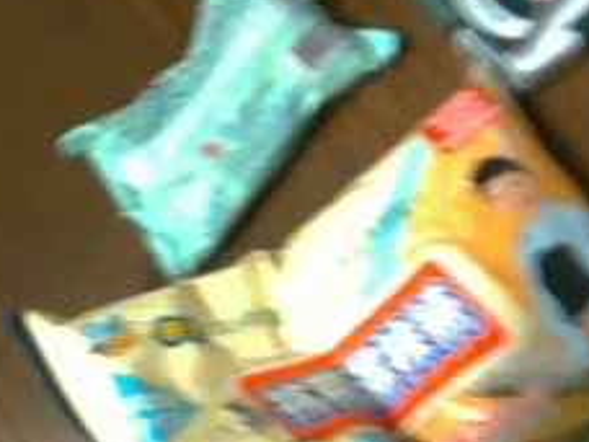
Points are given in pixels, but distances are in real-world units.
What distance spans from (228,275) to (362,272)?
47 mm

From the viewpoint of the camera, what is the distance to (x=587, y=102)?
0.337 meters

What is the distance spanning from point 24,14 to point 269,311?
0.641 feet

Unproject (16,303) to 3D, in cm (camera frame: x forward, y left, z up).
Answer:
(34.2, 11.8, -3.5)

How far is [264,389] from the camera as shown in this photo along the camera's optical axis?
26.8 cm

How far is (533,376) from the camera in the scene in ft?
0.841

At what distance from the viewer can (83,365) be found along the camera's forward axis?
256 millimetres

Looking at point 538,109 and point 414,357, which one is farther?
point 538,109

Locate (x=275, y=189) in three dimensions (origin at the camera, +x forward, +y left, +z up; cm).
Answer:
(34.2, 0.9, 1.2)

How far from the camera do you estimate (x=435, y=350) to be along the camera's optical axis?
268 mm

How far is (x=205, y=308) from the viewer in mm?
286

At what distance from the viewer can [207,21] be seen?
1.079 feet

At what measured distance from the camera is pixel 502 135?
29.7 cm

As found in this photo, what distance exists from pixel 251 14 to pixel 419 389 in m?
0.154

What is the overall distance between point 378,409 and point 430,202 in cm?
7.5

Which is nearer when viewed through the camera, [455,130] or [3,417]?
[455,130]

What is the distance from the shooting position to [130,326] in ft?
0.872

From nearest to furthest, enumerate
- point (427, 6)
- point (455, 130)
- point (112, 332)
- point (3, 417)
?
point (112, 332), point (455, 130), point (3, 417), point (427, 6)

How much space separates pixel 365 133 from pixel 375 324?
0.092 m

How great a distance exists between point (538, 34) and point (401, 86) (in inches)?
2.16

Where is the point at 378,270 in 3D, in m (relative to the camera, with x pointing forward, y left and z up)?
(0.292, -0.028, -0.017)

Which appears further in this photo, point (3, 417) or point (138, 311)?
point (3, 417)

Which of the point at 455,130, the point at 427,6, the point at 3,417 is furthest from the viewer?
the point at 427,6
